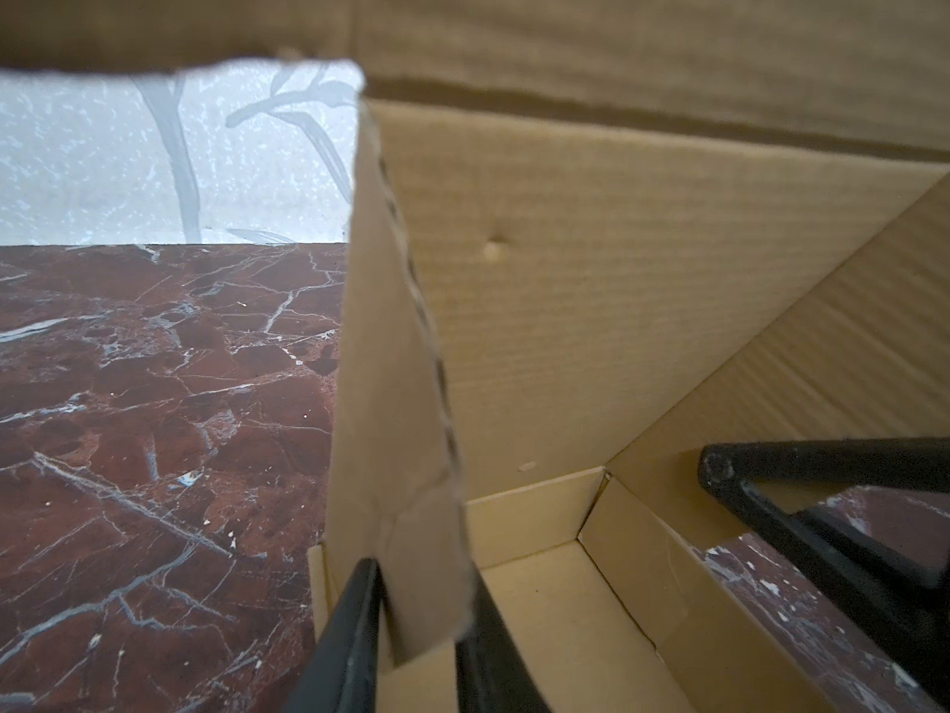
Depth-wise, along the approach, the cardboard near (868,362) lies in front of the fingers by 4.1 centimeters.
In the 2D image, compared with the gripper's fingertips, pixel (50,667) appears lower.
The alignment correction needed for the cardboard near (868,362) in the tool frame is 13.3 centimeters right and 3.3 centimeters up.
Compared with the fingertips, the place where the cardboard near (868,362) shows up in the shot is higher.
